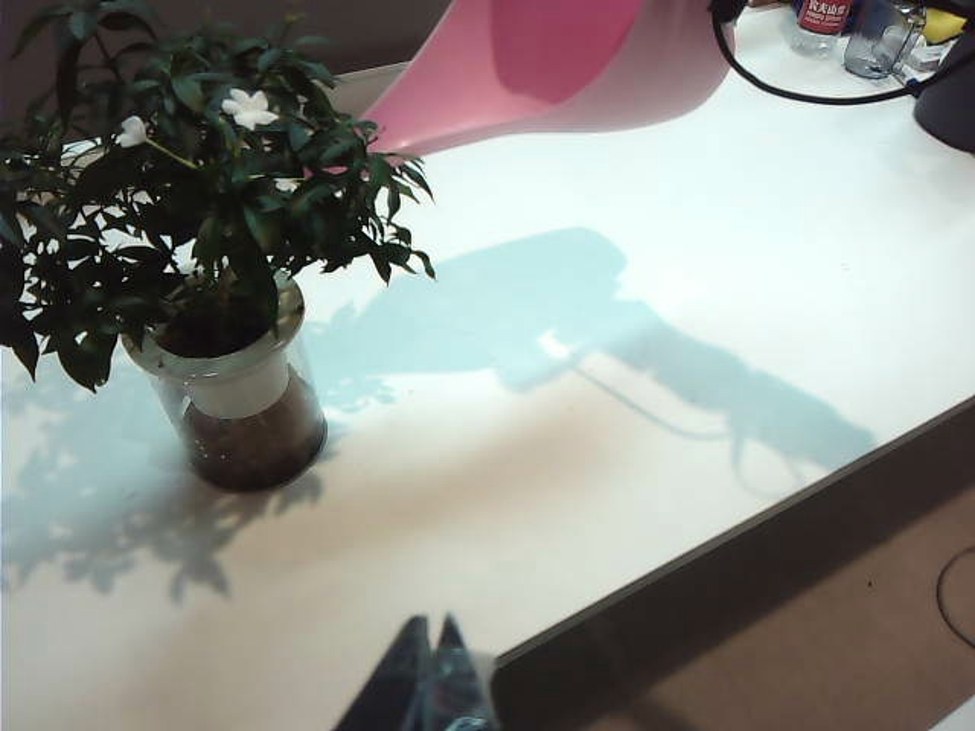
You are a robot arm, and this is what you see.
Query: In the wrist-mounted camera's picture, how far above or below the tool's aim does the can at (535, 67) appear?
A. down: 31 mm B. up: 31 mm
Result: B
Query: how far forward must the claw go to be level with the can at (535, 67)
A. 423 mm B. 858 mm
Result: A
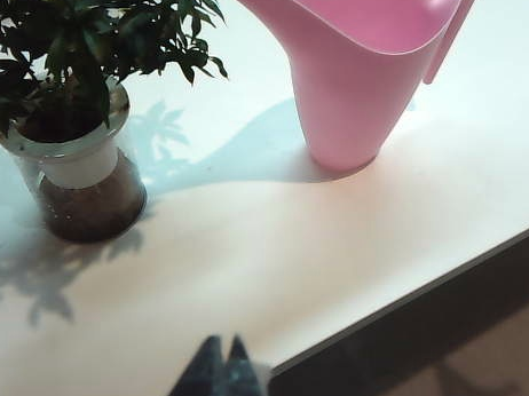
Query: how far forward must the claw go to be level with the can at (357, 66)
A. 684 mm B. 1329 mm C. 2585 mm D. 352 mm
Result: D
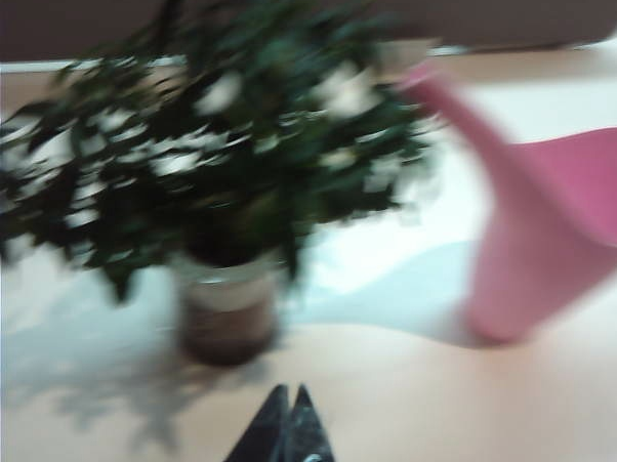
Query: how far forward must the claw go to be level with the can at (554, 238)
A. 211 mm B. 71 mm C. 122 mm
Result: A
